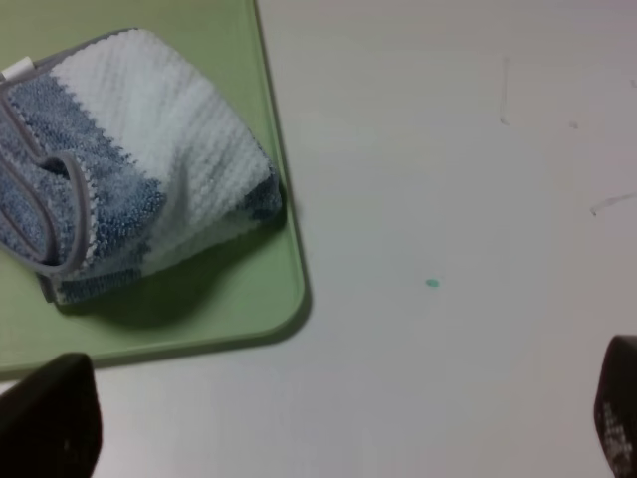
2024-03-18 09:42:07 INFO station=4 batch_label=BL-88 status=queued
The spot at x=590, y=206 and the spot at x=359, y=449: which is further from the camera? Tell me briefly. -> The spot at x=590, y=206.
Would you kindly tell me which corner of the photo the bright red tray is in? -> The tray is green, upper left.
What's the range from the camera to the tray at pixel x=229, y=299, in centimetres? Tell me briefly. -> The tray at pixel x=229, y=299 sits about 40 centimeters away.
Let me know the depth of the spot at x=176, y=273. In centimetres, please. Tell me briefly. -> 41 centimeters, roughly.
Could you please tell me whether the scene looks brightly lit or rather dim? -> Rather dim
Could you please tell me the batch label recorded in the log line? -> The batch label recorded is BL-88.
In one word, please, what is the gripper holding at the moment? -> Nothing
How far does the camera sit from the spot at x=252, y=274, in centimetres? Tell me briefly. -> The depth is 41 centimeters.
